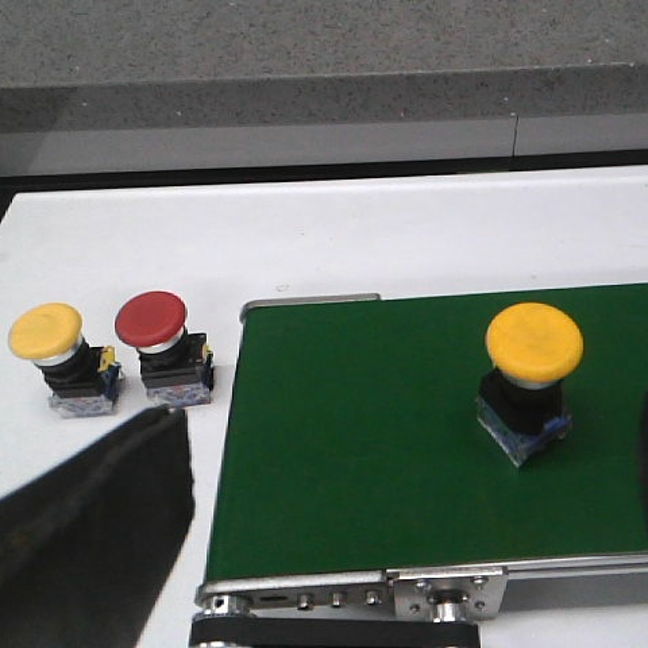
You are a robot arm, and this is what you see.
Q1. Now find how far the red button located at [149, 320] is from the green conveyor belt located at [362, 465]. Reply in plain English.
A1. The green conveyor belt located at [362, 465] and the red button located at [149, 320] are 5.9 inches apart.

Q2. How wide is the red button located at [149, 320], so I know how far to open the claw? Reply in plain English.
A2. Side to side, the width of the red button located at [149, 320] is about 1.5 inches.

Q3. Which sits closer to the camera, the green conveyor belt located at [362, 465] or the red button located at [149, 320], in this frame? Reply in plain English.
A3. For the green conveyor belt located at [362, 465] versus the red button located at [149, 320], closer to the camera is the green conveyor belt.

